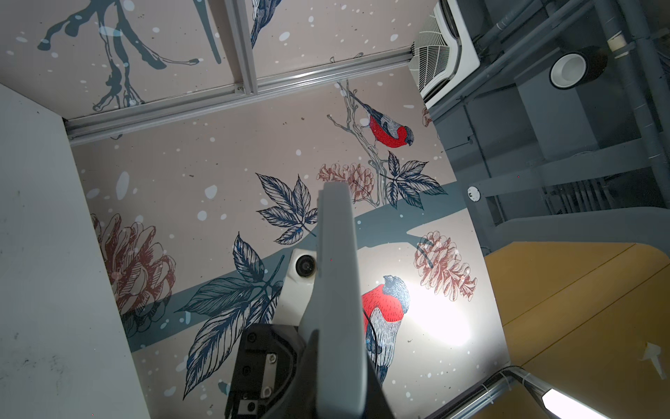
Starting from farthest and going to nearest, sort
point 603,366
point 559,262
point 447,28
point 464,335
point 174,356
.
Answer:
point 447,28
point 559,262
point 603,366
point 464,335
point 174,356

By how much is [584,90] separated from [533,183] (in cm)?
61.9

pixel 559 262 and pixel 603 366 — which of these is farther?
pixel 559 262

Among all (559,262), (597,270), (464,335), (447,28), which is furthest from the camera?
(447,28)

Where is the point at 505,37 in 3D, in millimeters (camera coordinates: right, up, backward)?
(1305, 1188, -1783)

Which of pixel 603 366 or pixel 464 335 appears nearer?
pixel 464 335

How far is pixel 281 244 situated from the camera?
0.633 metres

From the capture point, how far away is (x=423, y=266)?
70.7 cm

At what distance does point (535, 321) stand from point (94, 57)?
154.6cm

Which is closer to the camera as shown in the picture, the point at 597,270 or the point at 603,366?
the point at 603,366

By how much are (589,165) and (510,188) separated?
53.7cm

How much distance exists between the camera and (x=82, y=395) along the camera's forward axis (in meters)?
0.371

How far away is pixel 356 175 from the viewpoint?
0.699m

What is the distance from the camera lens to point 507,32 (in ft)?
5.713

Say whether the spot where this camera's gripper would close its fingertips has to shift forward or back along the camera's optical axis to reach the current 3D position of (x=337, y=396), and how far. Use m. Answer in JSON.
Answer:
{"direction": "back", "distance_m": 0.037}

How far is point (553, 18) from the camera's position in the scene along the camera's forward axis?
1.369 meters

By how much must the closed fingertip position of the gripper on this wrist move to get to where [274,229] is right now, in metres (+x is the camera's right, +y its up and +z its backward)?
(-0.159, -0.011, -0.539)

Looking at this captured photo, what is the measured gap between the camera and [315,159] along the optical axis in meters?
0.683

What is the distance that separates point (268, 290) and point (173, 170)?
0.378m

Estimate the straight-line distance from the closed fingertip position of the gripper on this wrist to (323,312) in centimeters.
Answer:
3.2

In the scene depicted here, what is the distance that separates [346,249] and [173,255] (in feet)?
2.143

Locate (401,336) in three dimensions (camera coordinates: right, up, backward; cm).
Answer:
(19.5, -35.4, -68.0)

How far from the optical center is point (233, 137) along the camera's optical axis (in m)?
0.649

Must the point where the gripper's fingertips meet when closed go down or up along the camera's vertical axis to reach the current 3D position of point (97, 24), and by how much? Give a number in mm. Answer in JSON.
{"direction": "up", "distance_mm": 332}

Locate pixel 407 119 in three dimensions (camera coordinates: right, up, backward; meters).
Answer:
(0.239, 0.259, -0.761)

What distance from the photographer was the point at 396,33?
0.702 meters

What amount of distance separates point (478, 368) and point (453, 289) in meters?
0.252
